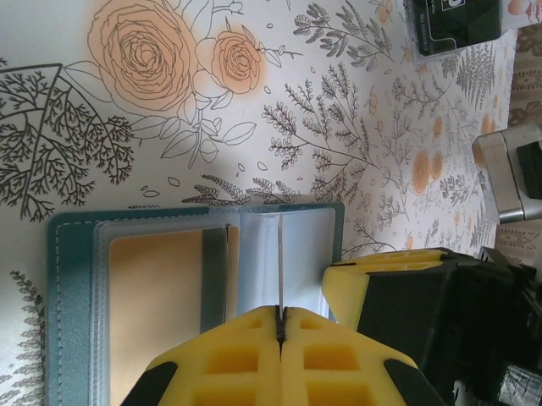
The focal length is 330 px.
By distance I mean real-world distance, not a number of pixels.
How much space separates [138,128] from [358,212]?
0.530 ft

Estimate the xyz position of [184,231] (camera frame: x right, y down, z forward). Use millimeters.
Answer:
(-35, 11, 127)

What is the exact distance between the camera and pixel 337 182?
0.692 ft

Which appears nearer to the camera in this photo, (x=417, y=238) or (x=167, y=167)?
(x=167, y=167)

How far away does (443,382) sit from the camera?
0.466 ft

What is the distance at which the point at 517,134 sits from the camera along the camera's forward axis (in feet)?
0.45

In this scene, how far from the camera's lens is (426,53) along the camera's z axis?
263mm

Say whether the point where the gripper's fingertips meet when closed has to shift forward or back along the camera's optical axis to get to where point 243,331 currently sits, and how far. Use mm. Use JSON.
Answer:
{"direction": "back", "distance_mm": 18}

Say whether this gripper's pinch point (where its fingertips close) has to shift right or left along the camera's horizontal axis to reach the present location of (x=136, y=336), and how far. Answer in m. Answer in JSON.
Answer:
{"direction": "left", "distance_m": 0.050}

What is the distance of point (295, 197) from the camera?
0.602 ft

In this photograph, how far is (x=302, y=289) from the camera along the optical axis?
0.613 feet

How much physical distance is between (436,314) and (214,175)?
0.11 m

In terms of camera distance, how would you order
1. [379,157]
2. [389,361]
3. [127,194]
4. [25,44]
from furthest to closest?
[379,157], [127,194], [25,44], [389,361]

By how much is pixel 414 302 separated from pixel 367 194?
0.354ft

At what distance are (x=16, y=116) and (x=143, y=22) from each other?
0.05 metres

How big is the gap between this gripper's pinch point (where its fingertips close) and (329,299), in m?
0.09

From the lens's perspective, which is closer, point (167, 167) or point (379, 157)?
point (167, 167)

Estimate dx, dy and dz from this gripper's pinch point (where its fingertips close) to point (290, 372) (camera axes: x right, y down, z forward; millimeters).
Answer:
(1, -4, -35)

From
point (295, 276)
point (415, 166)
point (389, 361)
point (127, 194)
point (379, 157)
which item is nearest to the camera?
point (389, 361)

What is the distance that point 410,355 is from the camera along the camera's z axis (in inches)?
5.73

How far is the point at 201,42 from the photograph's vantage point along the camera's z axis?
0.434ft

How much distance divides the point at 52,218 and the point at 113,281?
2.7 cm

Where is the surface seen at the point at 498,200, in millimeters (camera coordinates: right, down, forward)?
(99, -1, 145)

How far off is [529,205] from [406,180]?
5.84 inches

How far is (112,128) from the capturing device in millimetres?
112

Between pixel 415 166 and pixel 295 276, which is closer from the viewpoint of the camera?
pixel 295 276

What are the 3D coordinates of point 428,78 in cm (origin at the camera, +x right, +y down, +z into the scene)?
(13.8, -11.2, 29.3)
